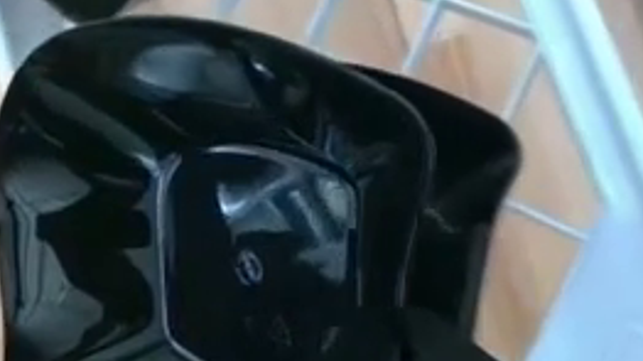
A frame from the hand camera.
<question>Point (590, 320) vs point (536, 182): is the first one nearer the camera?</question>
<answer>yes</answer>
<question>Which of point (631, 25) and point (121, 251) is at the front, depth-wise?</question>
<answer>point (121, 251)</answer>
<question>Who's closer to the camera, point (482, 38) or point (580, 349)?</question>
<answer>point (580, 349)</answer>
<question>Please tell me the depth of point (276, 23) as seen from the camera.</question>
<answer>about 368 mm</answer>
